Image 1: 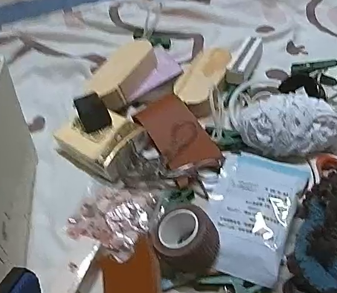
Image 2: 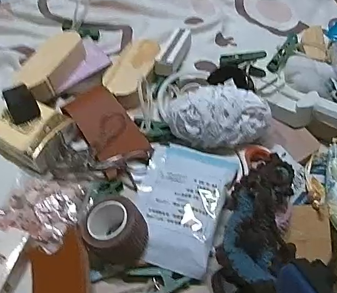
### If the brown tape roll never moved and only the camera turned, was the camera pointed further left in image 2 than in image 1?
no

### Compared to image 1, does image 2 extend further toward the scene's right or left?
right

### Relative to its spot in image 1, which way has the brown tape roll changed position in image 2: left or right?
left

